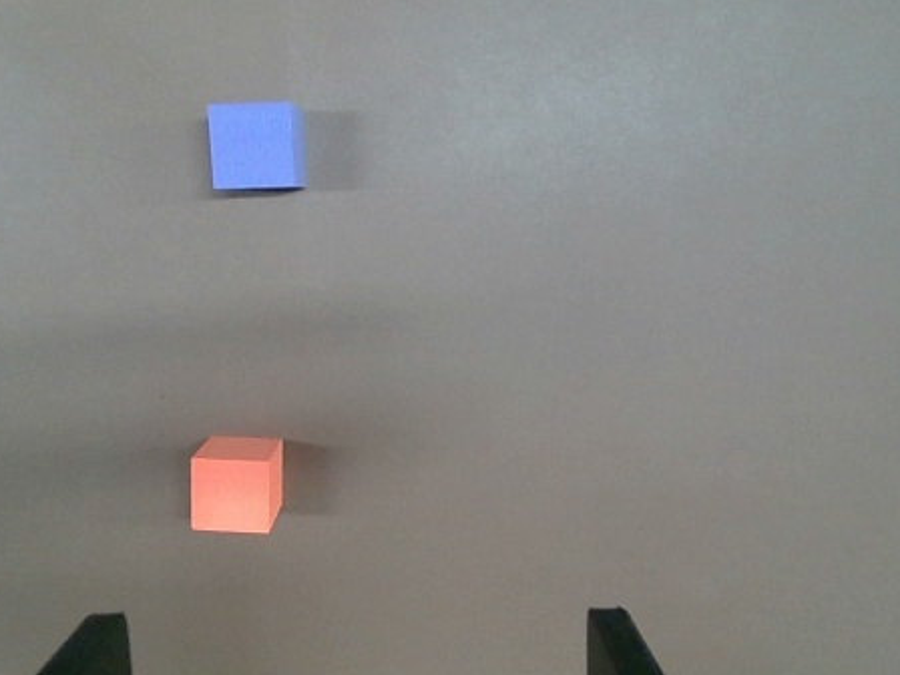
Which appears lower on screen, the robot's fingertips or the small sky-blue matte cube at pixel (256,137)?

In the shot, the robot's fingertips appear lower than the small sky-blue matte cube at pixel (256,137).

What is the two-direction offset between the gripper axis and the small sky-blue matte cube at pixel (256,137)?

Shift 3.8 in left and 6.2 in up.

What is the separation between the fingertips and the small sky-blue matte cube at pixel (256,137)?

Estimated at 17.7 in.

